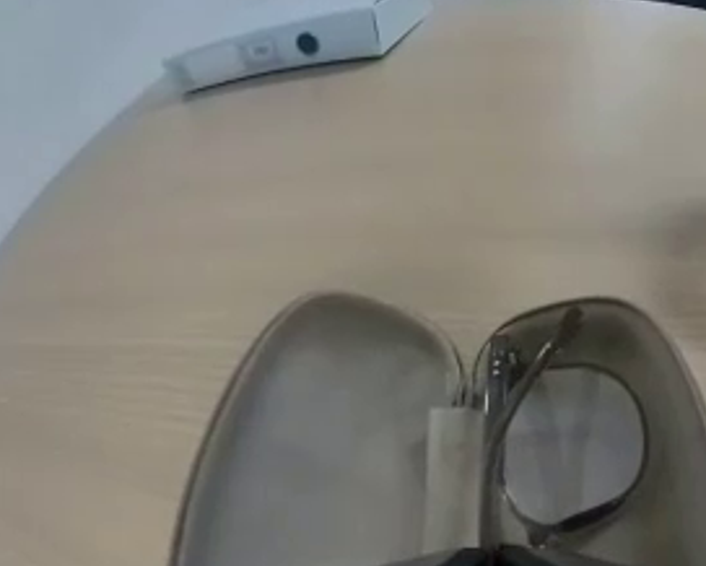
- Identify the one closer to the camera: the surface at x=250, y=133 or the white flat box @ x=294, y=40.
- the surface at x=250, y=133
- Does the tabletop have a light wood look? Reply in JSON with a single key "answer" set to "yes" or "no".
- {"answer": "yes"}
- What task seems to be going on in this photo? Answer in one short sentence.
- The gripper seems to be handling a pair of glasses in an open case.
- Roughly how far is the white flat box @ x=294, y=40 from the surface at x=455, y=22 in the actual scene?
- approximately 24.0 cm
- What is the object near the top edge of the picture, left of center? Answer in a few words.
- A white box with a dark round spot
